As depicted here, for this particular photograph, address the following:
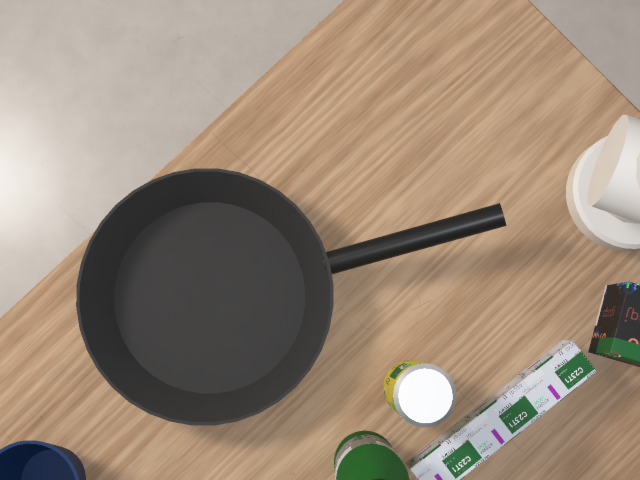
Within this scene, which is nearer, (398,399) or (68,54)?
(398,399)

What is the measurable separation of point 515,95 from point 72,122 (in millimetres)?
923

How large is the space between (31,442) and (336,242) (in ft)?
1.108

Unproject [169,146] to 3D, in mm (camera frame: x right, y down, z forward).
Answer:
(-254, -158, 1670)

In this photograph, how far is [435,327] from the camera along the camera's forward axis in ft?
3.163

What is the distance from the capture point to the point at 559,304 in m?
0.967

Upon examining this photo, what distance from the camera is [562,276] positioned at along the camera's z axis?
96.9 cm

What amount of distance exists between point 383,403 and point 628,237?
0.282 meters

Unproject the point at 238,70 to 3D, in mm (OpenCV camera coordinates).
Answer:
(-139, -288, 1683)

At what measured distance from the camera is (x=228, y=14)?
1693 mm

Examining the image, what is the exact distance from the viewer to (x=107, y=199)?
166.1cm

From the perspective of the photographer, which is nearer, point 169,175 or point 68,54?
point 169,175

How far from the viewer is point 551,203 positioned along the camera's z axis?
976 millimetres

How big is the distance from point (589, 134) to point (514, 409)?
28.4 centimetres

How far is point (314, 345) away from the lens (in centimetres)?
92.5

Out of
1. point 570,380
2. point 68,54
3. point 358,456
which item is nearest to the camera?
point 358,456

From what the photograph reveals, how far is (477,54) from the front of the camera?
99.0 centimetres
